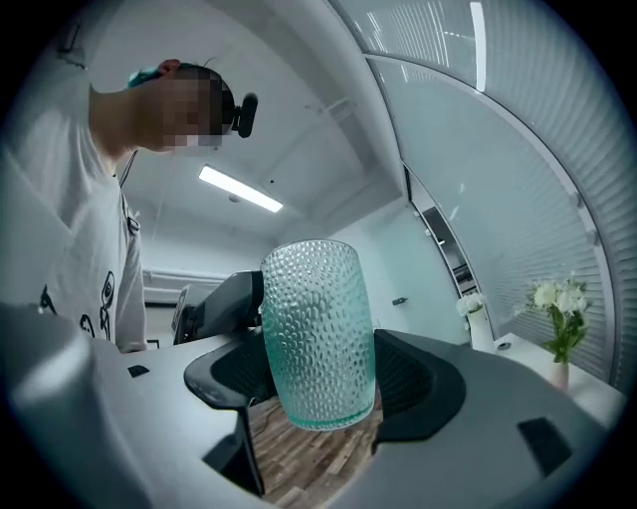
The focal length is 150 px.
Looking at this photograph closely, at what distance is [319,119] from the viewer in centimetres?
155.9

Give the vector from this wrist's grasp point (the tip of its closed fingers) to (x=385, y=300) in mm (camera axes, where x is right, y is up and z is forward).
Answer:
(1025, -643, 2086)

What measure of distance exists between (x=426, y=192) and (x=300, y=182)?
209.0 cm

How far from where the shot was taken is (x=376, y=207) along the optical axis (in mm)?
2460

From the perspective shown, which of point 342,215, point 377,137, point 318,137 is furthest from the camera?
point 342,215

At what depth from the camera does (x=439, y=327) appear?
1.70 meters

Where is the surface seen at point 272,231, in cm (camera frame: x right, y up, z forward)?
(-118.7, 61.9, 360.5)

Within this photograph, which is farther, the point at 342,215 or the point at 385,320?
the point at 342,215

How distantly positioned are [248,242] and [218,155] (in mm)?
1938

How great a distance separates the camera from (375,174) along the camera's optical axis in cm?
253.3

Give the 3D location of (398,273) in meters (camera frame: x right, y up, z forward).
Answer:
(1.192, -0.271, 2.139)

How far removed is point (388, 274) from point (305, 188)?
7.089 ft

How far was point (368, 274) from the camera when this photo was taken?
240.4 cm

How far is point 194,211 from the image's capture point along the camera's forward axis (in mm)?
2247

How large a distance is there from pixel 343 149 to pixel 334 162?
0.34 metres

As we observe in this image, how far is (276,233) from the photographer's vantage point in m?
3.74

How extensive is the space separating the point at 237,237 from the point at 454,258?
4017mm

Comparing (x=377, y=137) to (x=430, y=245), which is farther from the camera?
(x=430, y=245)

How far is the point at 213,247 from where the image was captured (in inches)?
98.96

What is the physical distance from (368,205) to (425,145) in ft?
6.01

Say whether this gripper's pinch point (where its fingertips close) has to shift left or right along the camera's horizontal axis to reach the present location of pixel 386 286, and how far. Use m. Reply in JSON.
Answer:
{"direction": "right", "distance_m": 1.041}

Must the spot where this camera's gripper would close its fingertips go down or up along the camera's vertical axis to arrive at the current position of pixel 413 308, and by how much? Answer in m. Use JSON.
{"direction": "down", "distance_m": 0.720}

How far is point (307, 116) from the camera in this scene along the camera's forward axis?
1514 mm

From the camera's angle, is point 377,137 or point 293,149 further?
point 293,149

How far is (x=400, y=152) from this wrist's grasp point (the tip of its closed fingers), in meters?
1.76

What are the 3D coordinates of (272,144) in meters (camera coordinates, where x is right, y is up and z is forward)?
(-0.672, 1.565, 1.779)

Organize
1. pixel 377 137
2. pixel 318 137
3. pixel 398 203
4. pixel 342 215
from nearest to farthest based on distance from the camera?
pixel 377 137
pixel 318 137
pixel 398 203
pixel 342 215
